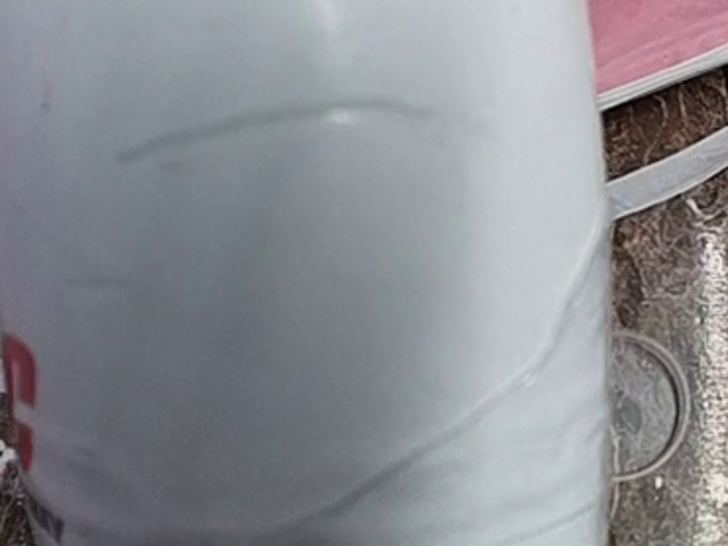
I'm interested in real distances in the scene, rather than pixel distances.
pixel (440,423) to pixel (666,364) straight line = 26.0 centimeters
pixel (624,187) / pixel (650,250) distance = 3.4 centimeters
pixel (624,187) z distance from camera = 31.3 centimeters
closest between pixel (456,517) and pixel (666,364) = pixel (456,517)
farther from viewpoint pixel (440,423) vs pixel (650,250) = pixel (650,250)
